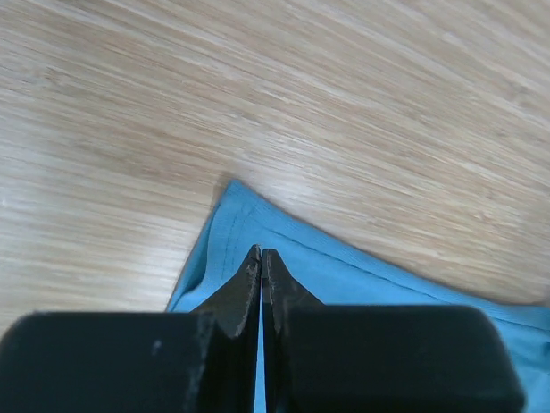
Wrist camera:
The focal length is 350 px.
pixel <473, 196> camera range: 24.2 centimeters.
pixel <129, 112> camera range: 16.1 centimeters.
pixel <499, 231> camera range: 26.1 centimeters.
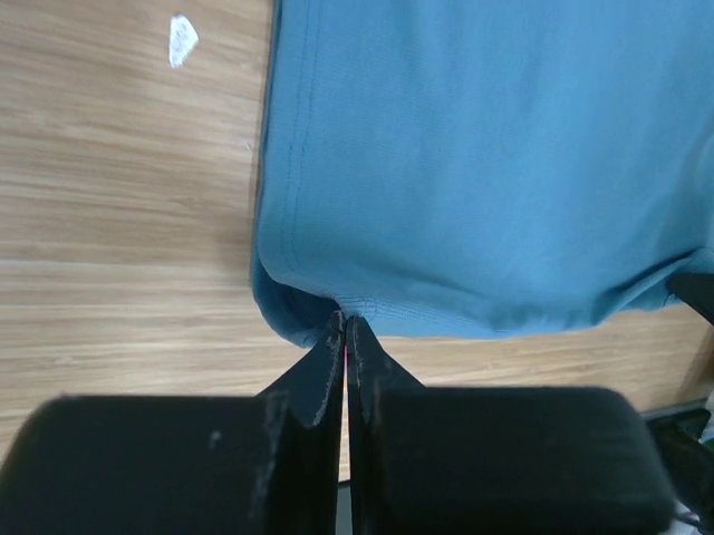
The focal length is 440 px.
pixel <90, 195> camera range: 15.4 centimeters.
pixel <20, 169> camera range: 14.3 centimeters.
pixel <385, 187> camera range: 20.8 centimeters.
